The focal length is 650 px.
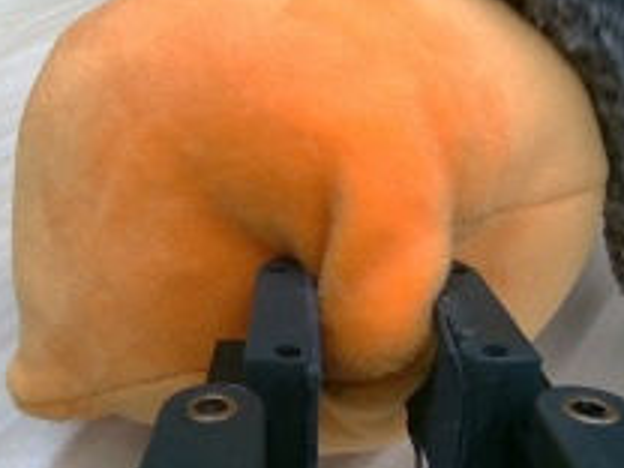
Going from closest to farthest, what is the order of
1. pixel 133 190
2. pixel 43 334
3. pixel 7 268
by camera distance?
pixel 133 190 < pixel 43 334 < pixel 7 268

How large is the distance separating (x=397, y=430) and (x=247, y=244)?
37 mm

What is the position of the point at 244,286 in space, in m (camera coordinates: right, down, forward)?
(-0.010, 0.008, 0.099)

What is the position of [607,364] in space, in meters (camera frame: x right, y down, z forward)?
(0.094, 0.042, 0.206)

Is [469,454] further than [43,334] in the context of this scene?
No

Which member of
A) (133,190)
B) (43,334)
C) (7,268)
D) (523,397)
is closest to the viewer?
(523,397)

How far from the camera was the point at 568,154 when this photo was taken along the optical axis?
104mm

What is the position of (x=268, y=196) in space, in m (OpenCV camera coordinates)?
(-0.006, -0.005, 0.091)

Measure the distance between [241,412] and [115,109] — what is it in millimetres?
48

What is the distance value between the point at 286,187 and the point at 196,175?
13 millimetres

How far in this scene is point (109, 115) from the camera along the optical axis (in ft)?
0.306

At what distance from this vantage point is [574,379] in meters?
0.200

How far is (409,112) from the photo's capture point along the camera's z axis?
0.284 feet

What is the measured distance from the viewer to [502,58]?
9.5cm

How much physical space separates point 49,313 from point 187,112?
47 mm

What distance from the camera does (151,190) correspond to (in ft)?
0.310

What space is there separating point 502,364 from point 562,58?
6.6 cm

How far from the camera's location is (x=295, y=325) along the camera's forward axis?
3.19 inches

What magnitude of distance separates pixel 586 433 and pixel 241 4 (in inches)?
2.64

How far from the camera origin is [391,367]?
8.8 cm

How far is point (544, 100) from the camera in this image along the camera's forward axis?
0.324 feet

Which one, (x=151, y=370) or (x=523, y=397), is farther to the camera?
(x=151, y=370)

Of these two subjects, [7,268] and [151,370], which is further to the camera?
[7,268]
